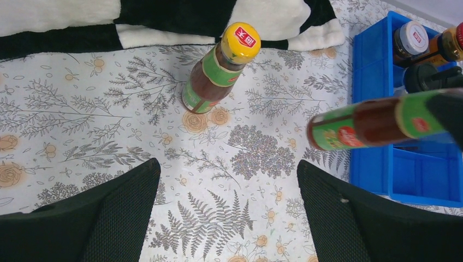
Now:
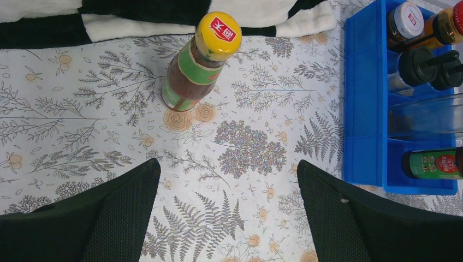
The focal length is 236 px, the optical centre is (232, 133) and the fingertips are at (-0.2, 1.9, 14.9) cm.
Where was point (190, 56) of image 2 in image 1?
[215, 60]
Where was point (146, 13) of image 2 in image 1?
[172, 24]
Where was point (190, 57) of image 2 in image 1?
[214, 60]
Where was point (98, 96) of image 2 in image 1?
[125, 96]
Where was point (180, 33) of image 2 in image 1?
[201, 43]
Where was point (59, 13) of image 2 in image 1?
[98, 23]
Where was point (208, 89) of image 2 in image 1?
[225, 94]
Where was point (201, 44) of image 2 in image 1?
[226, 48]
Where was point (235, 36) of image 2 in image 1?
[255, 43]
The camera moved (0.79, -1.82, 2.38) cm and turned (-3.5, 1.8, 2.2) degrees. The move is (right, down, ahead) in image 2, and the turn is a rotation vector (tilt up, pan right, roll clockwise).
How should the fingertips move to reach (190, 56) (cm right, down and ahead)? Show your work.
Match in image 1: (215, 60)
Lens distortion: small
Without the rotation = (215, 60) rotated by (3.5, -1.8, -2.2) degrees = (204, 45)
Shift in x = 204 - 190 = 14 px
Pixels from centre = 204 - 232 = -28 px
Depth = (focal length * move right - pixels from centre * move ahead) / shift = (236 * 0.79 - (-28) * 2.38) / 14 = (186.44 - (-66.64)) / 14 = 253.08 / 14 = 18.1 cm
Right of the camera = (x - centre x) * depth / focal length = (190 - 232) * 18.1 / 236 = -3.2 cm
Down from the camera = (y - centre y) * depth / focal length = (56 - 133) * 18.1 / 236 = -5.9 cm
From the fingertips = (right, down, depth) - fingertips = (-3.2, -5.9, 18.1) - (-0.2, 1.9, 14.9) = (-3.0, -7.8, 3.2) cm
Would closing now pinch that exact spot? no
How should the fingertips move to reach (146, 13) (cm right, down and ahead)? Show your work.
Match in image 1: (172, 24)
Lens distortion: small, but the point shifts too little to triangulate reliably
Depth ≈ 28.9 cm
Right of the camera ≈ -10.8 cm
Down from the camera ≈ -14.9 cm
From the fingertips = (right, down, depth) - fingertips = (-10.8, -14.9, 28.9) - (-0.2, 1.9, 14.9) = (-10.6, -16.8, 14.0) cm
Would closing now pinch that exact spot? no
